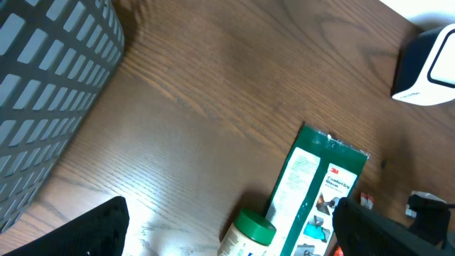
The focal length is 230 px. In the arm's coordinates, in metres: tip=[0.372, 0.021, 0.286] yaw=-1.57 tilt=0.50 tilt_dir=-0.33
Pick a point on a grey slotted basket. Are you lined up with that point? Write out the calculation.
Grey slotted basket: pixel (62, 38)
Going straight down, the gripper lands at: (197, 150)
Offset right in the image ≈ -0.119 m
Offset up in the image ≈ 0.108 m
Image right, in the arm's axes = (cos(yaw), sin(yaw)) = (cos(-1.57), sin(-1.57)) = (0.001, -1.000)
Image up, in the arm's axes = (-sin(yaw), cos(yaw)) = (1.000, 0.001)
Move = offset right * image right + offset up * image up = -0.119 * (0.001, -1.000) + 0.108 * (1.000, 0.001) = (0.108, 0.119) m
Goal = tip + move = (0.372, 0.021) + (0.108, 0.119) = (0.480, 0.140) m
Distance to move = sqrt(0.108^2 + 0.119^2) = 0.161 m
Lined up (within 0.02 m)? 0.161 >= 0.02, so no
